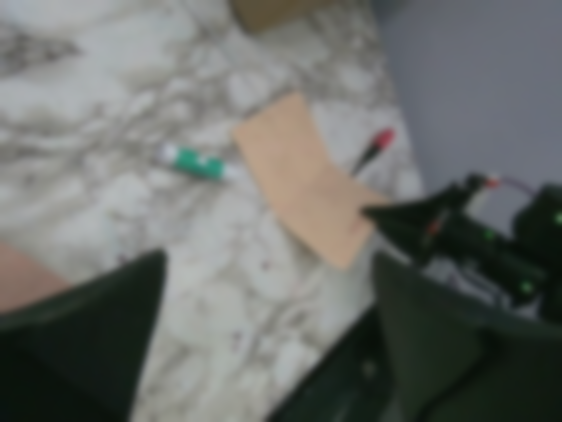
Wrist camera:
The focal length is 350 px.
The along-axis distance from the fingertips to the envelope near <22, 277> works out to 31 millimetres.
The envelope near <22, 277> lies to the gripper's left.
